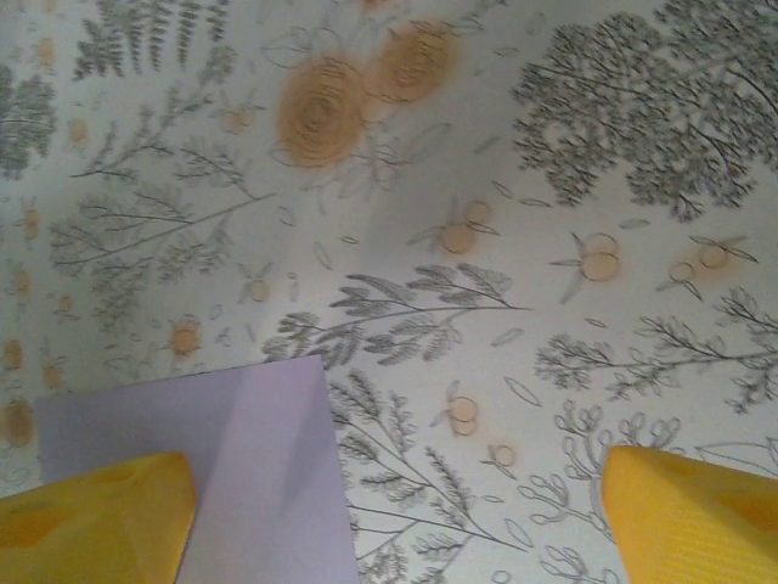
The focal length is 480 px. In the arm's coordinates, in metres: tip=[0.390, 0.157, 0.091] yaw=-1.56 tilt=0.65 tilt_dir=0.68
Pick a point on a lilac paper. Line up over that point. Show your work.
Lilac paper: at (252, 426)
Going straight down, the gripper lands at: (491, 405)
Error right in the image ≈ -0.104 m
Error up in the image ≈ -0.015 m
Image right, in the arm's axes = (cos(yaw), sin(yaw)) = (cos(-1.56), sin(-1.56)) = (0.011, -1.000)
Image up, in the arm's axes = (-sin(yaw), cos(yaw)) = (1.000, 0.011)
Move = error right × image right + error up × image up = -0.104 × (0.011, -1.000) + (-0.015) × (1.000, 0.011) = (-0.016, 0.104) m
New position = tip + move = (0.390, 0.157) + (-0.016, 0.104) = (0.374, 0.261) m
Distance to move = √((-0.016)² + 0.104²) = 0.105 m
Lined up already (within 0.02 m)? 0.105 ≥ 0.02, so no
